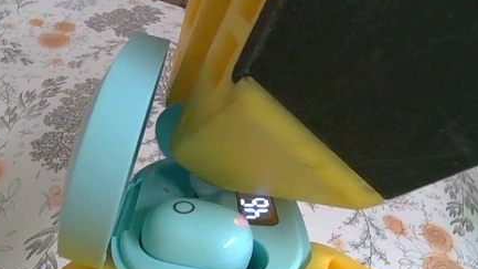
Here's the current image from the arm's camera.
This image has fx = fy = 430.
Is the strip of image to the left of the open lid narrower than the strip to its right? yes
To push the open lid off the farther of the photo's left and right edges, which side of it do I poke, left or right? left
